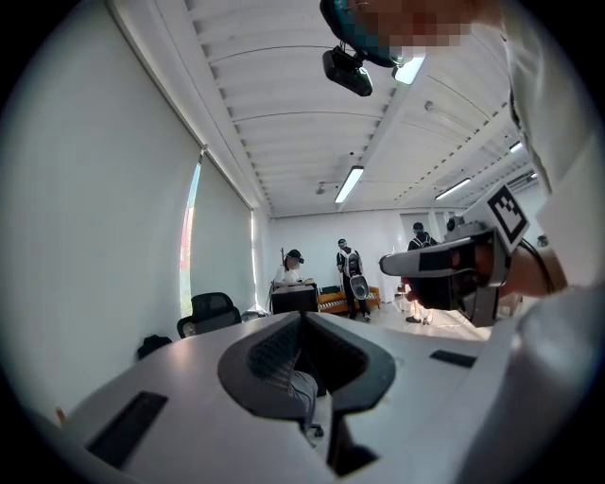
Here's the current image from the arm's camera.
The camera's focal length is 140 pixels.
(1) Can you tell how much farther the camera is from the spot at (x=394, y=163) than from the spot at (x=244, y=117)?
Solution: 0.99 metres
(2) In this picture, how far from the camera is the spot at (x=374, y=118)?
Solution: 1.39 metres
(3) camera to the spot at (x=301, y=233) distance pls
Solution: 3.91 metres
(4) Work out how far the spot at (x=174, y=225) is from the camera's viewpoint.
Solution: 0.92 metres
